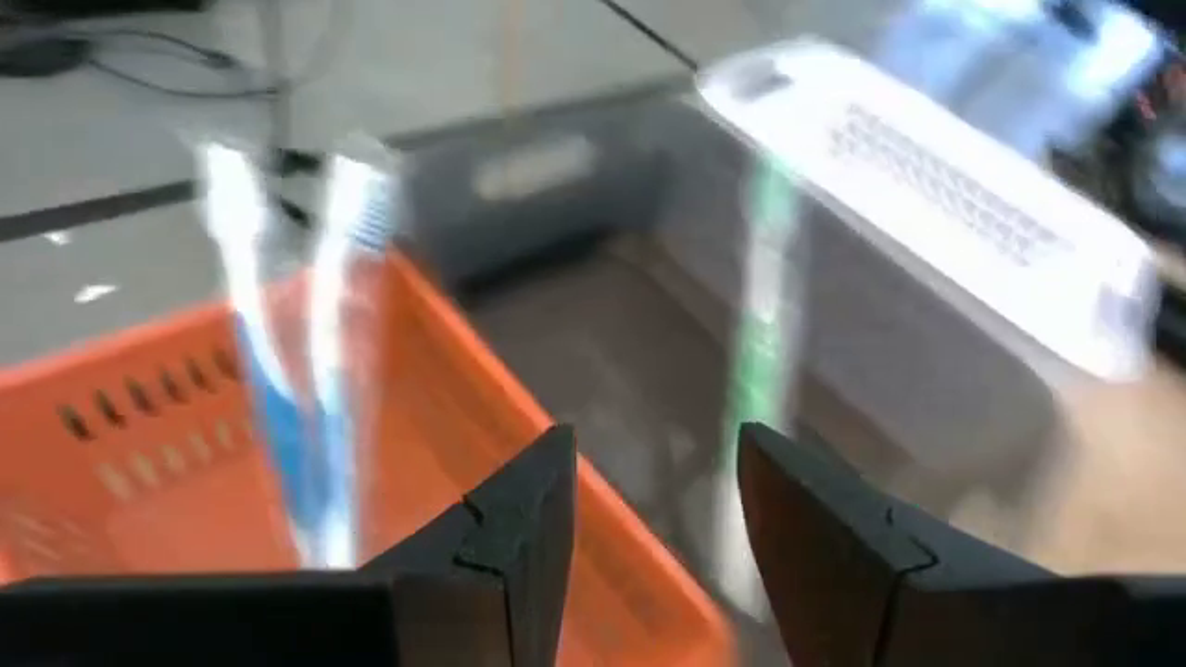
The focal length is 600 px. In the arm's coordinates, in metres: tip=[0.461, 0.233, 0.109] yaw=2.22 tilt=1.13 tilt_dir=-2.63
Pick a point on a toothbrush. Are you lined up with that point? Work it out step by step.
Toothbrush: at (360, 191)
Where the gripper would land if lowered straight down: (534, 626)
Gap right in the picture ≈ -0.075 m
Gap up in the picture ≈ 0.090 m
Picture right, in the arm's axes = (cos(yaw), sin(yaw)) = (cos(2.22), sin(2.22)) = (-0.605, 0.797)
Picture up, in the arm's axes = (-sin(yaw), cos(yaw)) = (-0.797, -0.605)
Move = gap right × picture right + gap up × picture up = -0.075 × (-0.605, 0.797) + 0.090 × (-0.797, -0.605) = (-0.026, -0.114) m
Target = tip + move = (0.461, 0.233) + (-0.026, -0.114) = (0.435, 0.119) m
Length of the move = √((-0.026)² + (-0.114)²) = 0.117 m
Lined up (within 0.02 m)? 0.117 ≥ 0.02, so no
